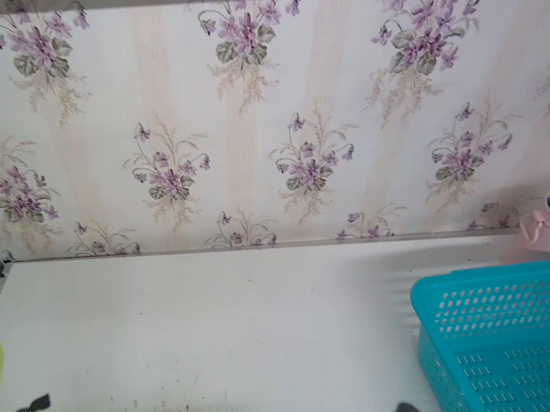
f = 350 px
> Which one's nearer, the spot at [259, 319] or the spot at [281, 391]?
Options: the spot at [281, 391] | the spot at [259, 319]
the spot at [281, 391]
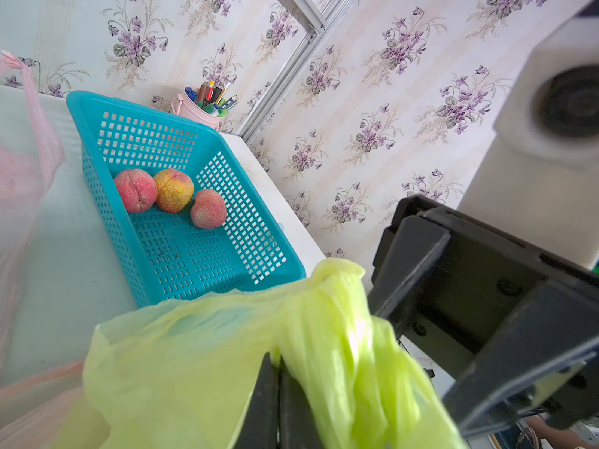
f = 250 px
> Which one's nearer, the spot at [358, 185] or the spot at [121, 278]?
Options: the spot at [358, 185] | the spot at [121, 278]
the spot at [121, 278]
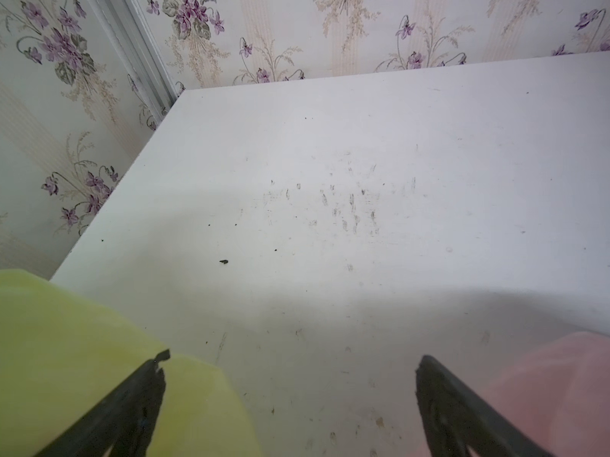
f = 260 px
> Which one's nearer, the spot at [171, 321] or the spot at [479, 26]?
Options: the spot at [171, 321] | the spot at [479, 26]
the spot at [171, 321]
